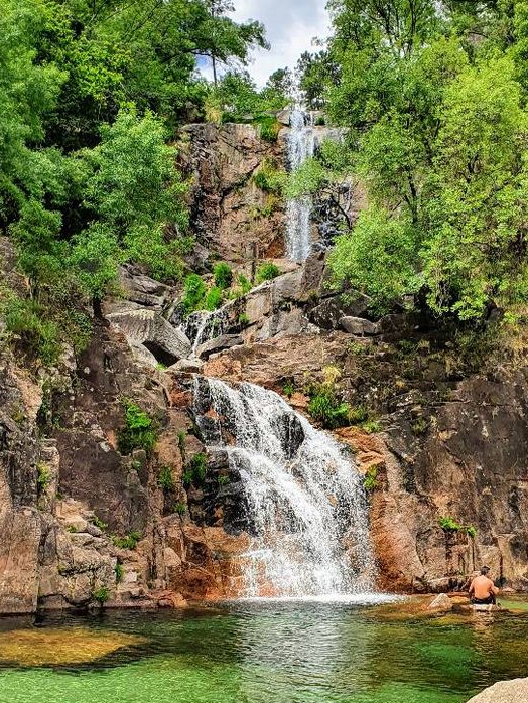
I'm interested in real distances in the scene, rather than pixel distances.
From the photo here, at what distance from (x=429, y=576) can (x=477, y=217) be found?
39.4ft

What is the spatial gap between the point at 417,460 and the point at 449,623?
787cm

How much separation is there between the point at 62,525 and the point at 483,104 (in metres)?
19.2

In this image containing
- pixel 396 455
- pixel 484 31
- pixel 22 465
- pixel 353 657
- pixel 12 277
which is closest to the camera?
pixel 353 657

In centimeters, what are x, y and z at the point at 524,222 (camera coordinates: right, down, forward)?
(897, -446, 2361)

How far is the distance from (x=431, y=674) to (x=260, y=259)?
107 feet

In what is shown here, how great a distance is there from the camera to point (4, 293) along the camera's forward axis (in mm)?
17067

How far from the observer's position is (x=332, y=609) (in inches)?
640

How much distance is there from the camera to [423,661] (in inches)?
446

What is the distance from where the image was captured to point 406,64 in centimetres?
2647

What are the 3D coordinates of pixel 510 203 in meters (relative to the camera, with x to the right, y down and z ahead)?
(8.37, -5.01, 23.31)

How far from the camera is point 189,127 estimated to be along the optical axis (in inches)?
1742

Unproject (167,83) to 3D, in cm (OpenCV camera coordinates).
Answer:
(-570, -1594, 4128)

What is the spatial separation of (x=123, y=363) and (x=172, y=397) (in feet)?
8.78

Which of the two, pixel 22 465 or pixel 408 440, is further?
pixel 408 440

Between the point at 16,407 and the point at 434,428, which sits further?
the point at 434,428

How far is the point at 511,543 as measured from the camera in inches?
835

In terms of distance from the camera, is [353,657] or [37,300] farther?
[37,300]

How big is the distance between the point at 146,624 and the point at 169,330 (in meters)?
18.4

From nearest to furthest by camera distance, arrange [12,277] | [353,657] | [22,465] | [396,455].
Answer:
[353,657]
[22,465]
[12,277]
[396,455]

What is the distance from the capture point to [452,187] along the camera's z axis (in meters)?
24.6

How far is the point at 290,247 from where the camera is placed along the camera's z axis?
4116 cm

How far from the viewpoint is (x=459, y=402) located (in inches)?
923
